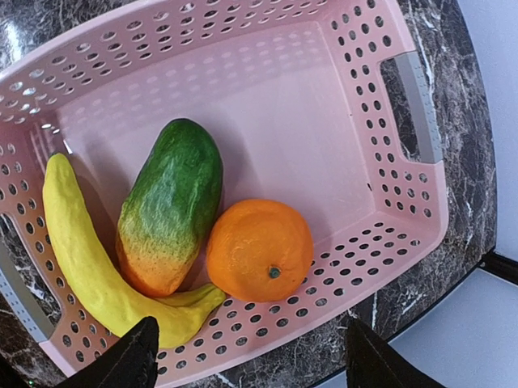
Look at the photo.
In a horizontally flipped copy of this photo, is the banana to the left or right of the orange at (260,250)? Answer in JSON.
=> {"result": "right"}
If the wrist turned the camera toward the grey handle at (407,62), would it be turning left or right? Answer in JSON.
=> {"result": "right"}
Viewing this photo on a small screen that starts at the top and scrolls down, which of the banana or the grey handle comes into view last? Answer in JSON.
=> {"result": "the banana"}
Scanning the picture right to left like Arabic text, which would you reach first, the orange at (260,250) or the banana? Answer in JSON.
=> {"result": "the orange"}
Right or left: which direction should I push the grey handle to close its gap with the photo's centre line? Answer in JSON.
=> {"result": "left"}
